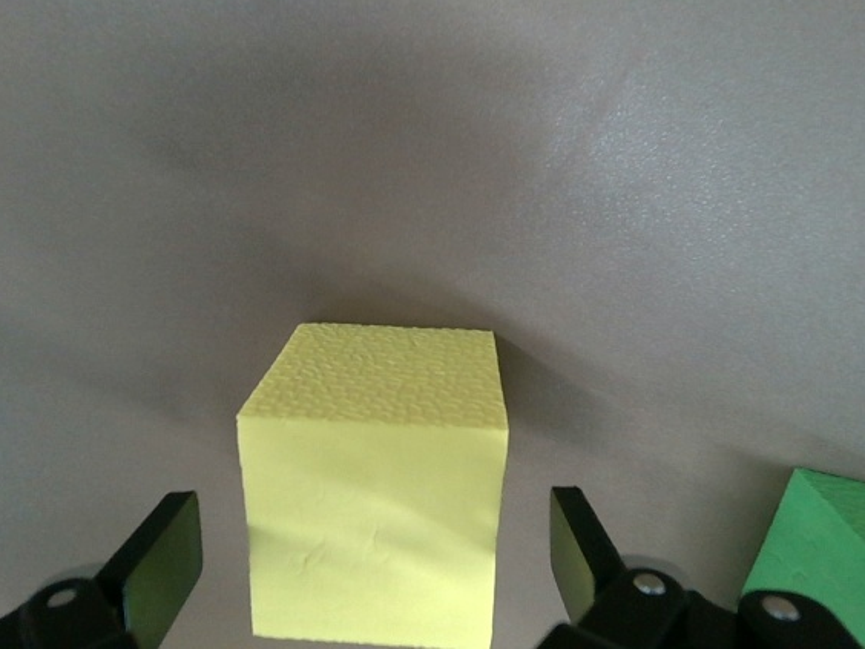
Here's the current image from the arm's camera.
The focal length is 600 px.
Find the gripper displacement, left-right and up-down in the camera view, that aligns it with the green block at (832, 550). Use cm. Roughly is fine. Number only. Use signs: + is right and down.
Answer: [+13, +1]
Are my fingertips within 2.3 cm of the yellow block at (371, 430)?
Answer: Nope.
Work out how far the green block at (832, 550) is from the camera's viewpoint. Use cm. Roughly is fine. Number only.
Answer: 16
